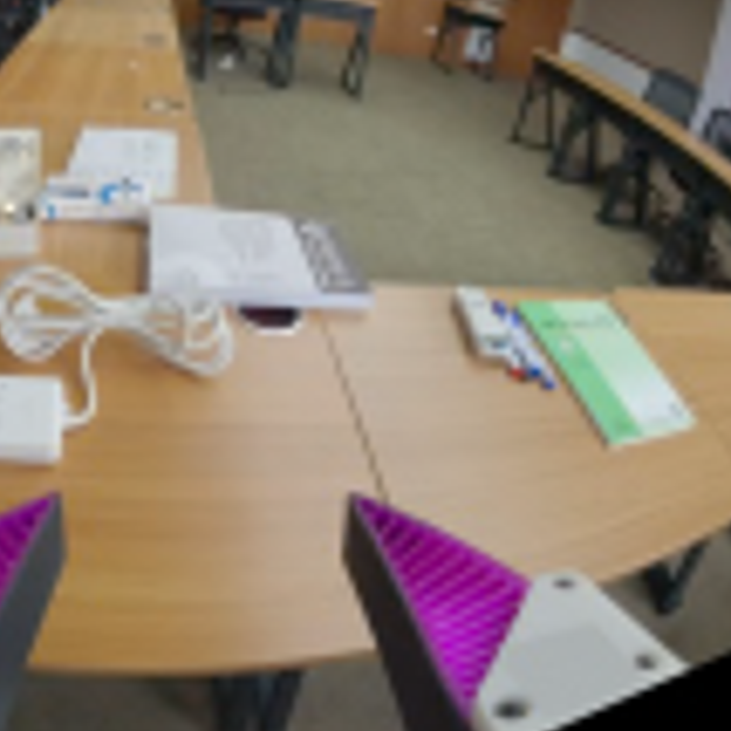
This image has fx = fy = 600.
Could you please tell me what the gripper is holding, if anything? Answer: The gripper does not appear to be holding anything.
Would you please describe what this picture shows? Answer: An open gripper with purple ridged inner surfaces faces a wooden table with a bundled white cable, books or papers, and some markers on it, in a carpeted room with more tables and chairs in the background.
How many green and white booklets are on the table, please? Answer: There is one green and white booklet on the table.
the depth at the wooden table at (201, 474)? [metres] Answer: 0.52 meters
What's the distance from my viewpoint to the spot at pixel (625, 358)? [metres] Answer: 0.86 meters
